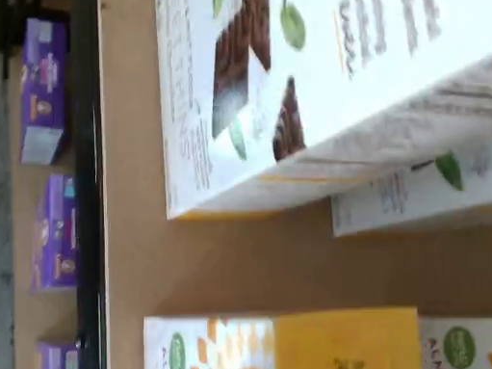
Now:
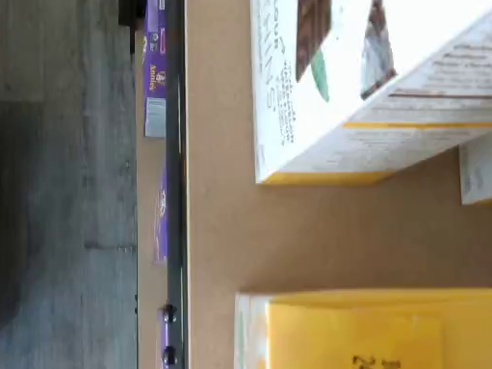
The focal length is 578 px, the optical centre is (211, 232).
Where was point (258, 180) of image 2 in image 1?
[170, 215]
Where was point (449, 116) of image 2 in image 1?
[336, 174]
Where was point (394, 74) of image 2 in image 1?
[303, 147]
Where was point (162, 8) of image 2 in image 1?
[45, 40]
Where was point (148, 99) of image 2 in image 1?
[28, 127]
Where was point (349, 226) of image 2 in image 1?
[246, 256]
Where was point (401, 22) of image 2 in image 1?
[310, 110]
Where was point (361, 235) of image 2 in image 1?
[257, 263]
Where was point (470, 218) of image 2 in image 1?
[341, 247]
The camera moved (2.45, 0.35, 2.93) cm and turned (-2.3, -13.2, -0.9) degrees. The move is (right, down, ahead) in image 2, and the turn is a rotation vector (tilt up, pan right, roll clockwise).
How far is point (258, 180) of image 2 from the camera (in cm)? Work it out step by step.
In image 1: (170, 215)
Lens distortion: small
Without the rotation = (170, 215) rotated by (2.3, 13.2, 0.9) degrees = (305, 192)
Shift in x = 305 − 258 = 47 px
Pixels from centre = 305 − 211 = 94 px
Depth = (focal length × move right − pixels from centre × move ahead) / shift = (578 × 2.45 − 94 × 2.93) / 47 = (1416.1 − 275.42) / 47 = 1140.68 / 47 = 24.3 cm
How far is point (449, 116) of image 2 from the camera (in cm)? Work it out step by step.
In image 1: (336, 174)
Lens distortion: small
Without the rotation = (336, 174) rotated by (2.3, 13.2, 0.9) degrees = (488, 148)
Shift in x = 488 − 449 = 39 px
Pixels from centre = 488 − 211 = 277 px
Depth = (focal length × move right − pixels from centre × move ahead) / shift = (578 × 2.45 − 277 × 2.93) / 39 = (1416.1 − 811.61) / 39 = 604.49 / 39 = 15.5 cm
